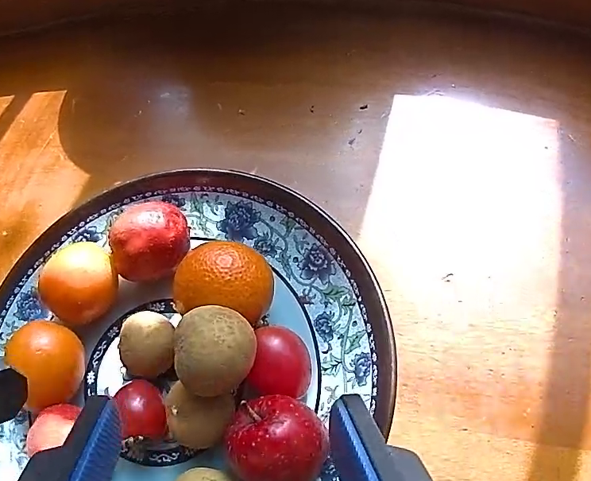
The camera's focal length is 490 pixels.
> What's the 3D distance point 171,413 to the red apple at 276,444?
4.1 cm
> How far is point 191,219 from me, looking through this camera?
21.1 cm
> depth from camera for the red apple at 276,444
13.3 cm
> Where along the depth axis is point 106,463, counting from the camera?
9.2 cm
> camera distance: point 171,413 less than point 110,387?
Yes
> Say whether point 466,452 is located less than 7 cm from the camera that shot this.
No
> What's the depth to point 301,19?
28.9 cm
